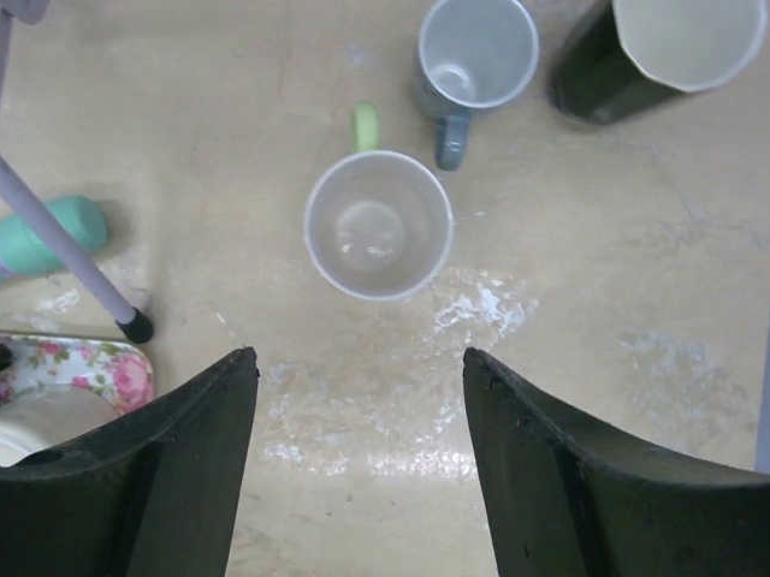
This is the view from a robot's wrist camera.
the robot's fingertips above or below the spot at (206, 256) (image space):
below
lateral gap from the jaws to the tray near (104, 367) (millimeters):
left 186
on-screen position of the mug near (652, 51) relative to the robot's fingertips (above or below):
above
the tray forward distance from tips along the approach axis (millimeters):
139
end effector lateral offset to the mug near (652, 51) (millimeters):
right 158
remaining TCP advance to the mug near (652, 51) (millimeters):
204
